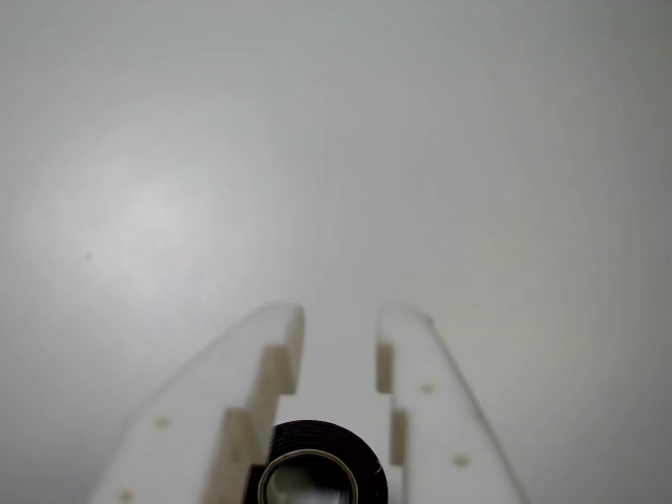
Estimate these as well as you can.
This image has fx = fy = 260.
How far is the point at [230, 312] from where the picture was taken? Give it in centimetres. 23.8cm
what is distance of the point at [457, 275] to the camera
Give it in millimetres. 247mm
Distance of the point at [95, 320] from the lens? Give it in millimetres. 233mm
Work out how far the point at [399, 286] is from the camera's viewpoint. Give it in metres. 0.244m
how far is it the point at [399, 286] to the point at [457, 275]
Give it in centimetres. 5.7cm
